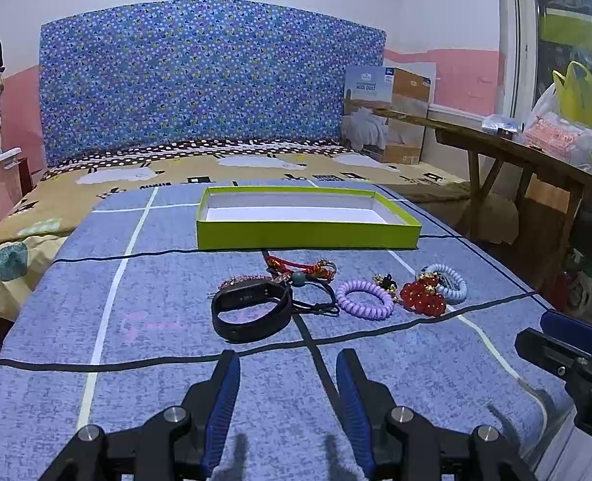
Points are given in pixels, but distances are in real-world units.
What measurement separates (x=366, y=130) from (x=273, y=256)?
4.709 feet

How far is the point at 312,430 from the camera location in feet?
0.461

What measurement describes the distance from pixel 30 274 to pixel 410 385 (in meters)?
0.729

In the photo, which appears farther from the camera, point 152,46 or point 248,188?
point 152,46

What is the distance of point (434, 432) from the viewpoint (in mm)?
62

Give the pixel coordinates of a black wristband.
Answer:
[251,311]

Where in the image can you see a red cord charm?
(301,268)

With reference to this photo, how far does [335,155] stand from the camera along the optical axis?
1.494 meters

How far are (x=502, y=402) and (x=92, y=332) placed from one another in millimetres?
319

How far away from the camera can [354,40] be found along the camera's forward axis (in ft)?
4.957

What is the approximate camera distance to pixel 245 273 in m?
0.289

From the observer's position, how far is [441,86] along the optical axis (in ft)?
4.663

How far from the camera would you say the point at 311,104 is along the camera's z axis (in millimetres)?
1615

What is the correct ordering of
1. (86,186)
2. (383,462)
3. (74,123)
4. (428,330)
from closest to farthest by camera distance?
(383,462) < (428,330) < (86,186) < (74,123)

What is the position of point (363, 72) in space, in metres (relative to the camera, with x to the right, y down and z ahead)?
(0.372, -0.935, 1.429)

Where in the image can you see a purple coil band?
(365, 298)

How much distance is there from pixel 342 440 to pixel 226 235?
0.791ft

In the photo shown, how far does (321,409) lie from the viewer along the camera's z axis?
0.507 feet

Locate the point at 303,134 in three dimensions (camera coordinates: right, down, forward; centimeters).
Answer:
(4.8, -62.5, 168.0)

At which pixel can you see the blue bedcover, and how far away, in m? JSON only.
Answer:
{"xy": [175, 383], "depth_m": 0.159}

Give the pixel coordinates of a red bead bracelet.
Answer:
(423,296)

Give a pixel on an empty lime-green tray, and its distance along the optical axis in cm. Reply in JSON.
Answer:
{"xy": [308, 238], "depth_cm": 34.2}

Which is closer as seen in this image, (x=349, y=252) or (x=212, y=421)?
(x=212, y=421)
